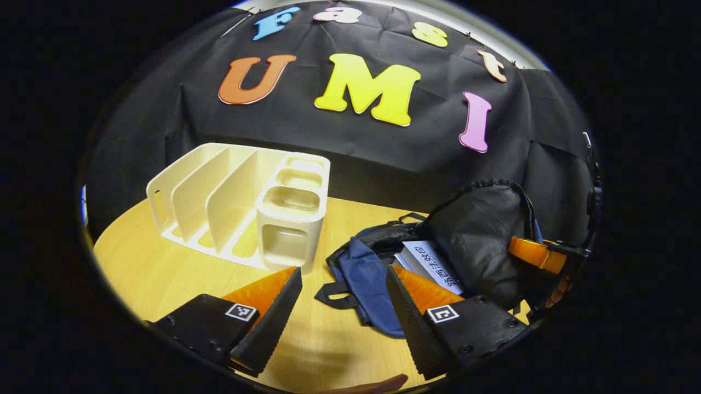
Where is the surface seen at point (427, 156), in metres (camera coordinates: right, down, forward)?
(0.291, -0.182, 0.581)

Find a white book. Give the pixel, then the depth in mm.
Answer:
(433, 265), 261 mm

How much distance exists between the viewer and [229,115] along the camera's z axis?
472 mm

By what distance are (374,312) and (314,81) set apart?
742mm

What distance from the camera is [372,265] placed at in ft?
0.947

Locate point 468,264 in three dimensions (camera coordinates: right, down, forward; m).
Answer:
(0.189, 0.118, 0.208)

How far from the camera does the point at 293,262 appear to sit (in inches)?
9.99

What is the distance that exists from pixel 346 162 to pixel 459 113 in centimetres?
51.5

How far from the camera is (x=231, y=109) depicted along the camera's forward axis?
0.465 meters

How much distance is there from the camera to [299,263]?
252 mm

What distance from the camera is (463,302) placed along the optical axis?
0.199ft

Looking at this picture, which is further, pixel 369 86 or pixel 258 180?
pixel 369 86

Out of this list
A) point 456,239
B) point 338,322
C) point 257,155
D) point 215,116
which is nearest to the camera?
point 338,322

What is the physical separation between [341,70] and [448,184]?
0.642 m

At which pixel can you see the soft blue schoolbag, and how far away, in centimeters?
(368,273), 27.3 centimeters

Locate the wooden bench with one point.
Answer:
(165, 262)

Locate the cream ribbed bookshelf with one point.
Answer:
(241, 202)

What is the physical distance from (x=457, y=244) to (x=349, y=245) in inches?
7.77

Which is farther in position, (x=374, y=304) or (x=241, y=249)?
(x=241, y=249)

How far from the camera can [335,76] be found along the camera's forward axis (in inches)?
18.42

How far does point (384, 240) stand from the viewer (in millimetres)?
326
